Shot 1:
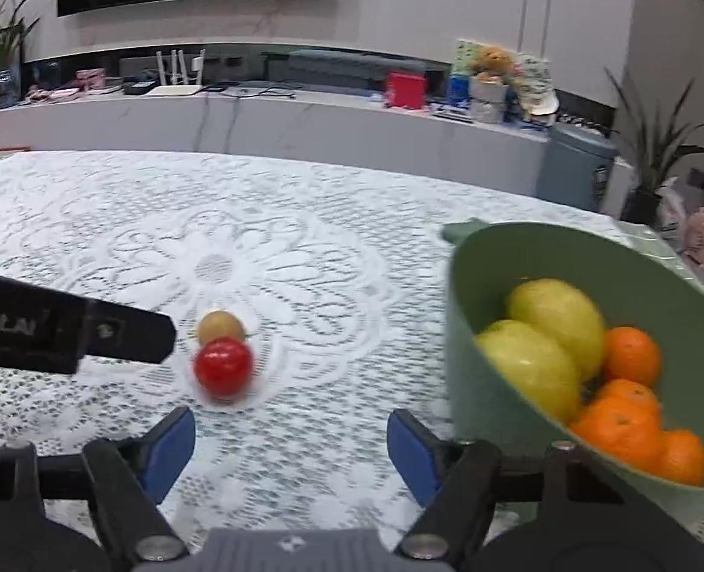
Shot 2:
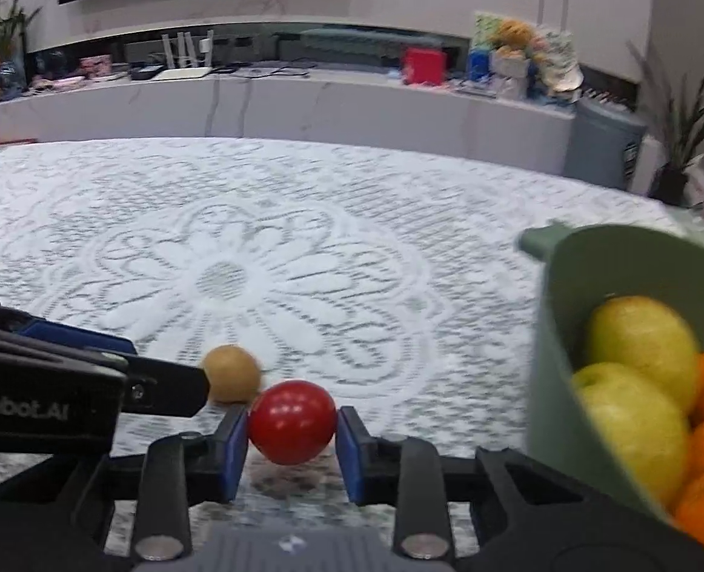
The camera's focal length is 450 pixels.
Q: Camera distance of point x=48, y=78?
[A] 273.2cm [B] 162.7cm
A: B
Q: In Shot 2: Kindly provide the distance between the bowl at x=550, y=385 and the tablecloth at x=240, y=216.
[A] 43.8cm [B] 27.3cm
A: B
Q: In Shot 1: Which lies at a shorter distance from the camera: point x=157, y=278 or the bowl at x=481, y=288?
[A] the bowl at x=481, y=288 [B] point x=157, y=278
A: A
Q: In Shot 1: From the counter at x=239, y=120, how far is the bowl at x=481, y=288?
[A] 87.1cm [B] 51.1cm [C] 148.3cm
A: C
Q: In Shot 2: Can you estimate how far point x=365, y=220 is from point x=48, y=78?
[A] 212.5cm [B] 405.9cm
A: A
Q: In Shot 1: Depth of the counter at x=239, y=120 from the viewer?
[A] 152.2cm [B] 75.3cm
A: A
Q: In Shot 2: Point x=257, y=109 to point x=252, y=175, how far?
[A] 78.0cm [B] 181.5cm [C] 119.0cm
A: C
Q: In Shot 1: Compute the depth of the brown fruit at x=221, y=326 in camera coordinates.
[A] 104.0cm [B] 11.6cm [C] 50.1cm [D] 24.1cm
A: D
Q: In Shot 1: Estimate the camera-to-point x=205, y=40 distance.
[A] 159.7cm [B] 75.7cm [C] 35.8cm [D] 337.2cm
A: A
